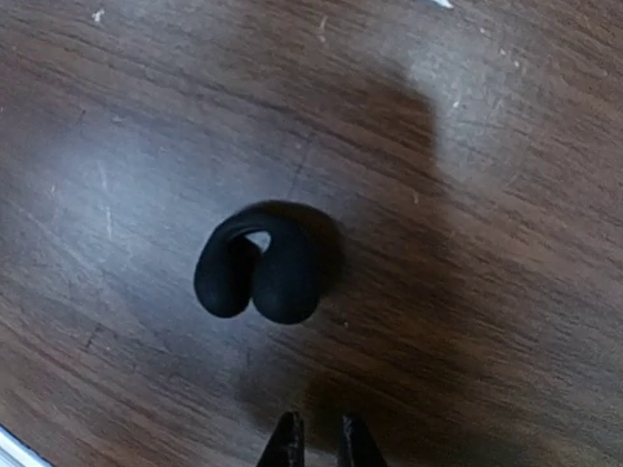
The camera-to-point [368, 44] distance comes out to 0.08 m.
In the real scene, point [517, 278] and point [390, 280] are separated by 0.03 m, point to point.
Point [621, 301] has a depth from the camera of 0.08 m.
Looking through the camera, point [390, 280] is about 0.09 m away.
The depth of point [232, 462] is 0.11 m.
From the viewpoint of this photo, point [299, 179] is 0.09 m away.
